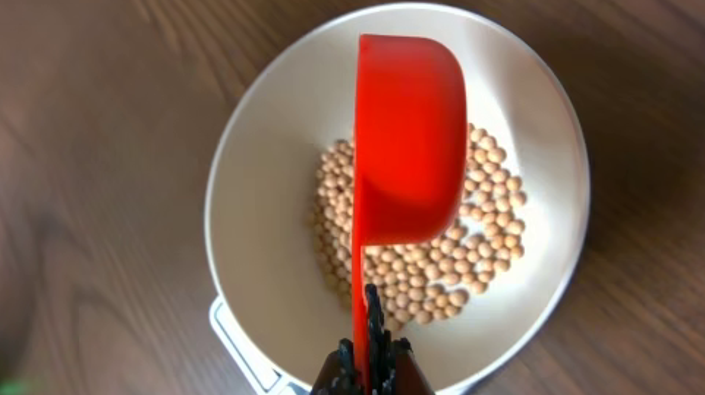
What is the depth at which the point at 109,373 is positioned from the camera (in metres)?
0.374

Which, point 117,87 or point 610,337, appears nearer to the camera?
point 610,337

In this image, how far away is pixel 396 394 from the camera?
2.74 inches

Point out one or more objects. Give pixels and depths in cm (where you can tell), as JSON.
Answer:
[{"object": "beans", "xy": [434, 249]}, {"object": "scoop", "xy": [403, 141], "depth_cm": 10.6}]

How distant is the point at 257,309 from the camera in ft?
0.716

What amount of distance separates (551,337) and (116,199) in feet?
1.164

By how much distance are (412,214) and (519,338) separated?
0.080 m

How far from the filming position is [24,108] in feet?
1.624

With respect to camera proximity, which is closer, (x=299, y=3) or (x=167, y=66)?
(x=299, y=3)

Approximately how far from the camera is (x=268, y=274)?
0.237m

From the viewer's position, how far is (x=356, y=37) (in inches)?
8.72

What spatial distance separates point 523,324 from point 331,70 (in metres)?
0.144

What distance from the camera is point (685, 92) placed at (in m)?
0.241

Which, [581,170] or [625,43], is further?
[625,43]

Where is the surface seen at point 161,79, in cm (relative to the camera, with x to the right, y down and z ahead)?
(-16.3, -10.1, 41.1)

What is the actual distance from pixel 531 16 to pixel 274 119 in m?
0.165

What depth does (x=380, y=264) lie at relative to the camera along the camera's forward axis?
243 millimetres

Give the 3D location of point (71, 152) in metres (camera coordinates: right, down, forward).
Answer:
(-0.264, -0.042, 0.447)
